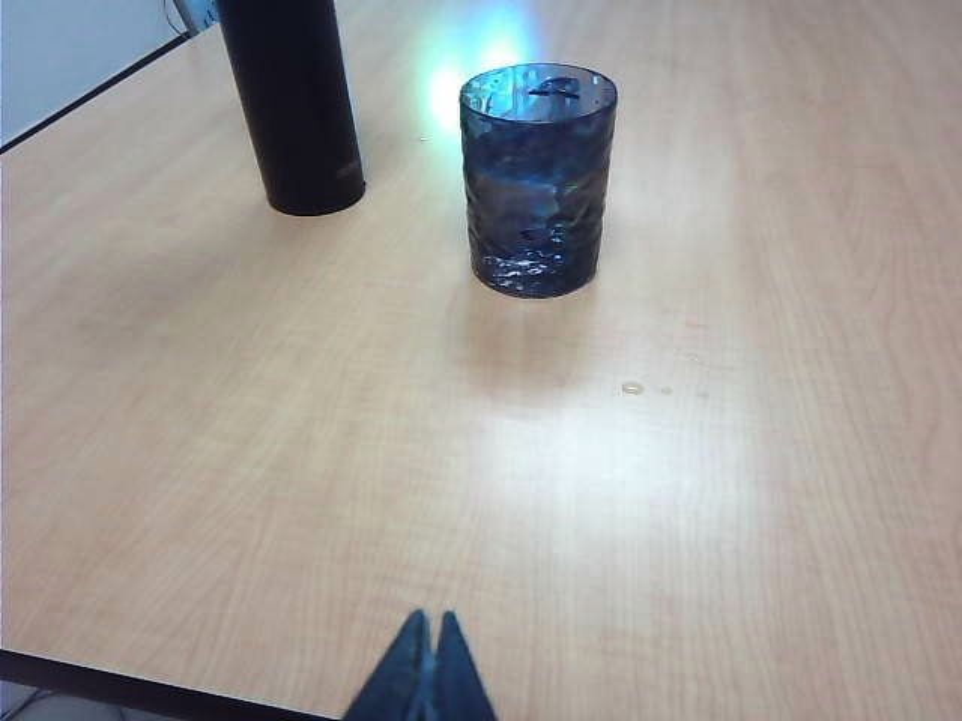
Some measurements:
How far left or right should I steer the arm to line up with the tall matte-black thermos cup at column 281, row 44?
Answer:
Left: 11.2cm.
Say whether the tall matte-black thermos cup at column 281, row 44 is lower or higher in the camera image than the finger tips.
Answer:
Higher.
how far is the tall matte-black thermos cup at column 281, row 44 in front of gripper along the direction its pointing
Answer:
34.5cm.
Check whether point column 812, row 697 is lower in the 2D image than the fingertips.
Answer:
Yes.
